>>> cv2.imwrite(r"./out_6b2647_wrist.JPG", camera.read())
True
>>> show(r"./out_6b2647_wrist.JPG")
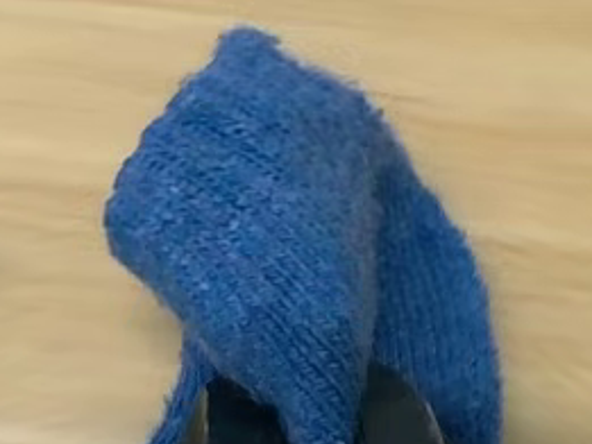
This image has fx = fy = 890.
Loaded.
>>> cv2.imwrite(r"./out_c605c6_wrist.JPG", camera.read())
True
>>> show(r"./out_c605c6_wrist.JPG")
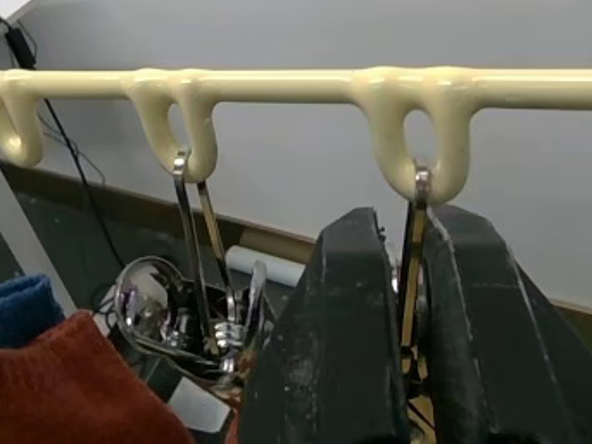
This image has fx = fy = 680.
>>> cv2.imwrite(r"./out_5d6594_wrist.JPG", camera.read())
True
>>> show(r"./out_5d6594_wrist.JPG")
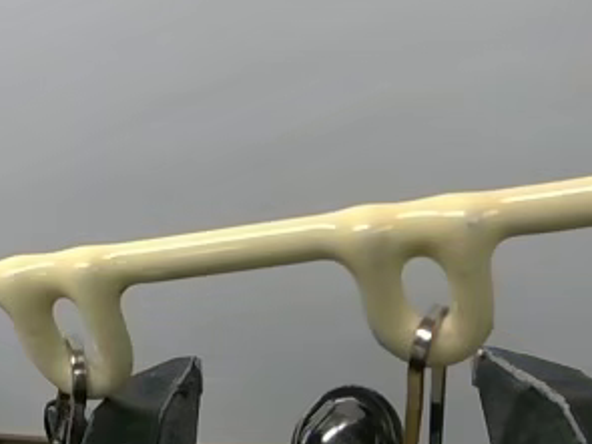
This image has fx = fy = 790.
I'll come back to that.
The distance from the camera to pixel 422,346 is 95 mm.
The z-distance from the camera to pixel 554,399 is 80 mm.
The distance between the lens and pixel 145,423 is 77 mm.
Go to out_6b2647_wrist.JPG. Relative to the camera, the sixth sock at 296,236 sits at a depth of 89 mm.
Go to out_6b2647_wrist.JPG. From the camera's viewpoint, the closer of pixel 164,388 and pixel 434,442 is pixel 434,442.
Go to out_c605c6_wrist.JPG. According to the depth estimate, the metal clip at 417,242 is 97 mm from the camera.
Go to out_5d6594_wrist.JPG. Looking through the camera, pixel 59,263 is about 97 mm away.
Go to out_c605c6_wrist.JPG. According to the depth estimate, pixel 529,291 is 76 mm from the camera.
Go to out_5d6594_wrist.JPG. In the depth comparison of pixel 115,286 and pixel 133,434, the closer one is pixel 133,434.
